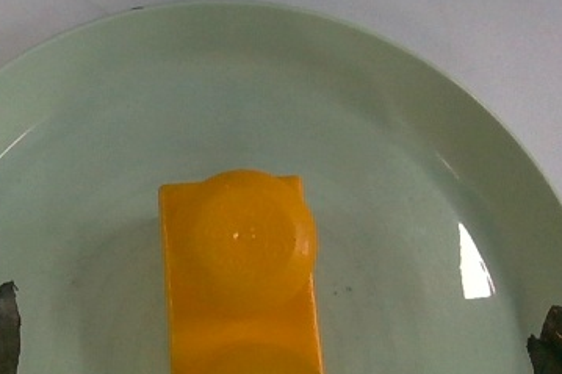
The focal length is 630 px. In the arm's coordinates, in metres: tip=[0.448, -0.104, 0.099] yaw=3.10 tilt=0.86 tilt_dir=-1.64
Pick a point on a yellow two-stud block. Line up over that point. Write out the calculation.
Yellow two-stud block: pixel (248, 334)
Where the gripper would land: (268, 345)
Error right in the picture ≈ -0.003 m
Error up in the picture ≈ 0.002 m
Picture right, in the arm's axes = (cos(yaw), sin(yaw)) = (cos(3.10), sin(3.10)) = (-0.999, 0.042)
Picture up, in the arm's axes = (-sin(yaw), cos(yaw)) = (-0.042, -0.999)
Move = error right × picture right + error up × picture up = -0.003 × (-0.999, 0.042) + 0.002 × (-0.042, -0.999) = (0.003, -0.002) m
Goal = tip + move = (0.448, -0.104) + (0.003, -0.002) = (0.451, -0.106) m
Length of the move = √(0.003² + (-0.002)²) = 0.004 m
Lined up before moving (within 0.02 m)? 0.004 < 0.02, so yes
